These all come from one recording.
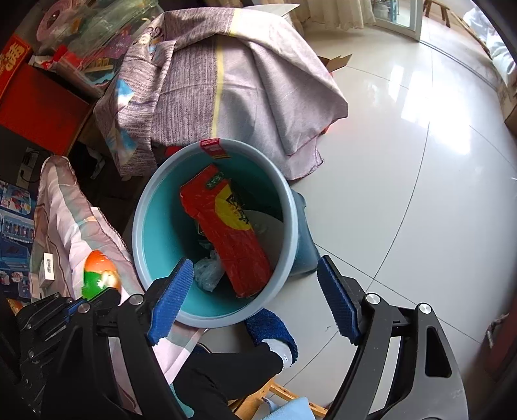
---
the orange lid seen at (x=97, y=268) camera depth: 12.4 cm
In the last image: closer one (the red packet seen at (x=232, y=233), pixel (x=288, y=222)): pixel (x=288, y=222)
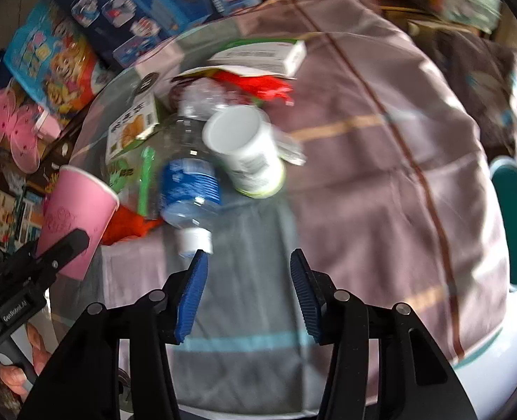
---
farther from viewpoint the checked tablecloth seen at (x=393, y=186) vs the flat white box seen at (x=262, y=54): the flat white box
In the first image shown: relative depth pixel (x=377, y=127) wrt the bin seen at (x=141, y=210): 34.2 cm
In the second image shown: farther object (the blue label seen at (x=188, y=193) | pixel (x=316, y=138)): pixel (x=316, y=138)
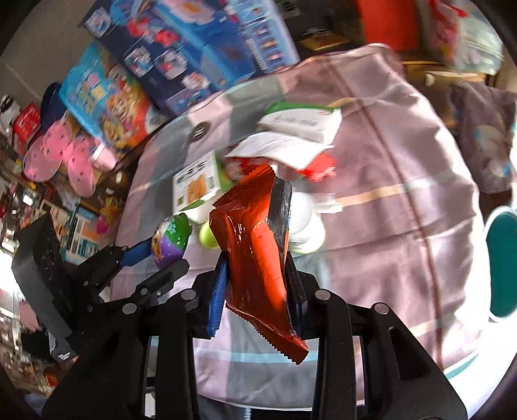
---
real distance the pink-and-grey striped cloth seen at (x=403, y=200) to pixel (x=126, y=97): 83.8 cm
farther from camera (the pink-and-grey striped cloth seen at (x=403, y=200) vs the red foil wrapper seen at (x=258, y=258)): the pink-and-grey striped cloth
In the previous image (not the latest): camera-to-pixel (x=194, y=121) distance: 21.3 cm
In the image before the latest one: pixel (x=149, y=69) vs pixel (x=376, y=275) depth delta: 24.8 cm
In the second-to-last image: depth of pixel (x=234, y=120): 16.1 cm
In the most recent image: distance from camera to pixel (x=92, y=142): 63.9 cm
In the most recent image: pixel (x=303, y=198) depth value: 21.0 cm
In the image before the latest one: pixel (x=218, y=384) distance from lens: 16.8 cm
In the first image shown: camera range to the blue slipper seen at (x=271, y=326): 51.1 cm
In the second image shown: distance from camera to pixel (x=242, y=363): 17.4 cm
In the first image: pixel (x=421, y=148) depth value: 52.7 cm
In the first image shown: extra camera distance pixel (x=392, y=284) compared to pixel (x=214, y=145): 23.2 cm
